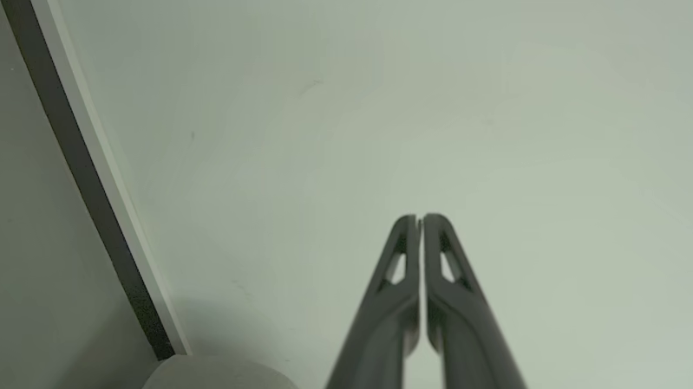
What's the camera's distance to pixel (597, 361), in cm? About 77.7 cm.
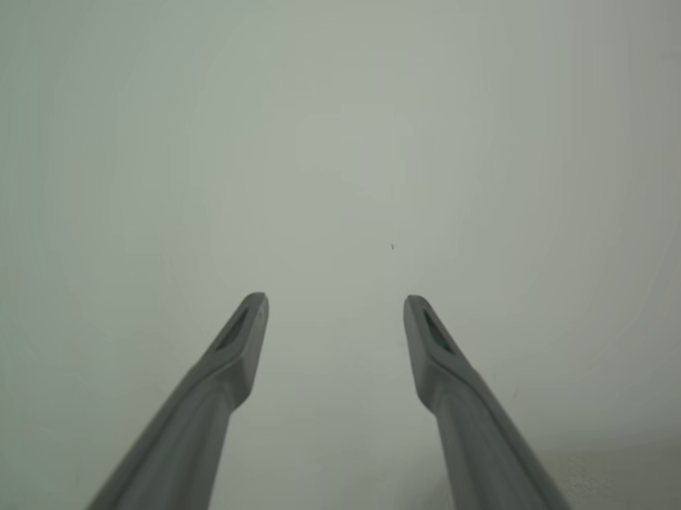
What's the camera's distance to pixel (167, 244), in cm? About 56.0 cm.
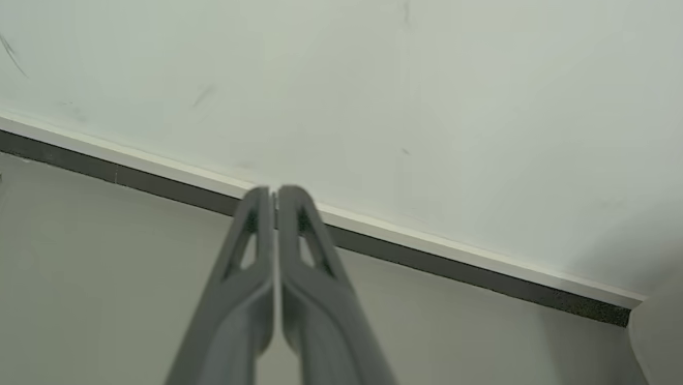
What's the camera's distance to pixel (547, 81), in cm? About 64.3 cm.
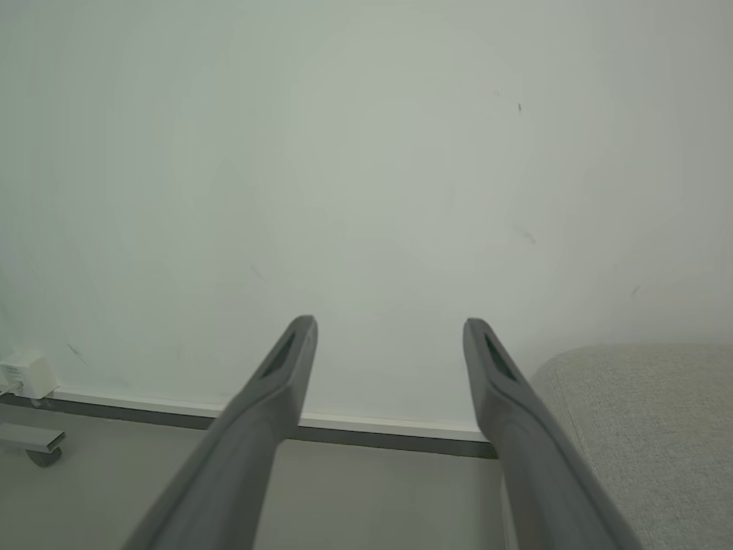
What's the camera's distance to pixel (302, 44), in cm? About 50.8 cm.
